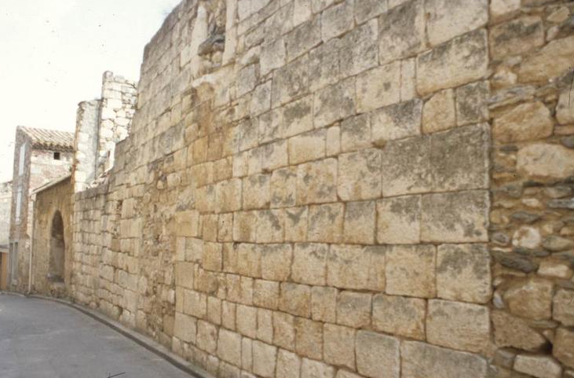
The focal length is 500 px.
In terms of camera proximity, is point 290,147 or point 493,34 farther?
point 290,147

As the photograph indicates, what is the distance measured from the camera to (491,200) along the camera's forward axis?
98.5 inches

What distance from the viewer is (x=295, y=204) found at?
154 inches

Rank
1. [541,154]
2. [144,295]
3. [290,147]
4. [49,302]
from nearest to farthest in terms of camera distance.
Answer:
1. [541,154]
2. [290,147]
3. [144,295]
4. [49,302]

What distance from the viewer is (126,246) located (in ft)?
26.2

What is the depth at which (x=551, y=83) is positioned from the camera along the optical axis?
2.32 m

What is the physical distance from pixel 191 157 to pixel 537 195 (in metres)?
4.22

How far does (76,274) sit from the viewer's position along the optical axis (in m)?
11.1

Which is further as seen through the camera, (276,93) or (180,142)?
(180,142)

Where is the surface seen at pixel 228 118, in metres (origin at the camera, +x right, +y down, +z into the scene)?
(-0.59, -0.71, 5.01)

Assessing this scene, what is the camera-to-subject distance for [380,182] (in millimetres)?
3142

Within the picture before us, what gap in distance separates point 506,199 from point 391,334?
3.52 feet

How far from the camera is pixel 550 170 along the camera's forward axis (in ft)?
7.51

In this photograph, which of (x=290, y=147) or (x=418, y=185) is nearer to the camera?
(x=418, y=185)

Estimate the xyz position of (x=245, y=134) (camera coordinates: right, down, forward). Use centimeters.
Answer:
(-39, -51, 467)

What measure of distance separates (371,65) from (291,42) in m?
1.06

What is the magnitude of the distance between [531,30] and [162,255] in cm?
524

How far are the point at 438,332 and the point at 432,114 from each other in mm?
1207

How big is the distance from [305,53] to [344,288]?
1852mm

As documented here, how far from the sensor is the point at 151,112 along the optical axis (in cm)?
749

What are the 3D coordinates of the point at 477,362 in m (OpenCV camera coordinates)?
(0.95, 0.87, 2.49)

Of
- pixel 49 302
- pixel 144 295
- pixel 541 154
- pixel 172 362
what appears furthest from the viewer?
pixel 49 302

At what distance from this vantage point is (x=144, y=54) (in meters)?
8.17
